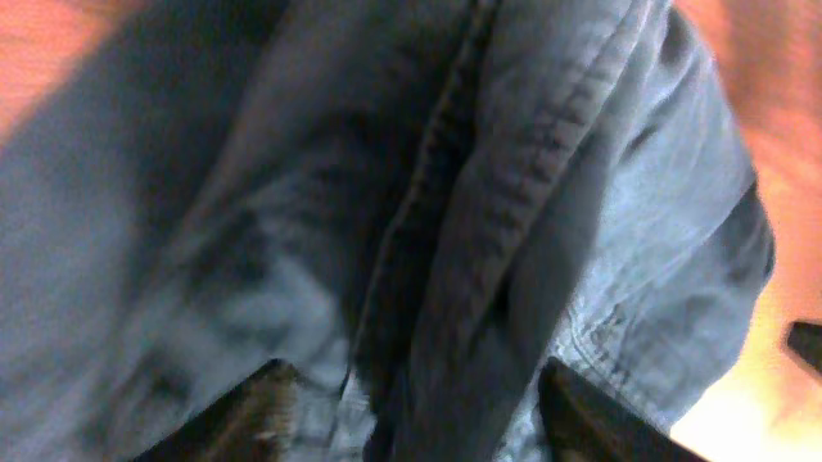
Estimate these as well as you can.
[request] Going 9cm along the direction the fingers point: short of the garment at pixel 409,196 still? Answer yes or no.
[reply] no
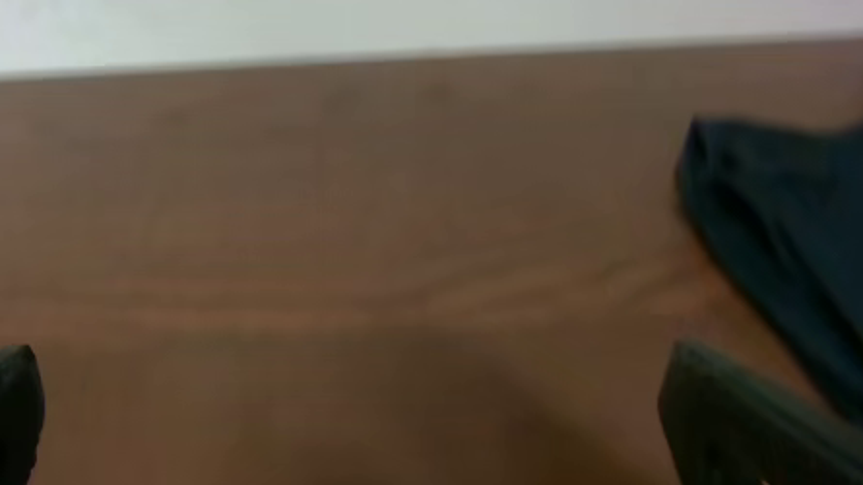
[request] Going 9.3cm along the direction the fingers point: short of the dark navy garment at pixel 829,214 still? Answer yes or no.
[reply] yes
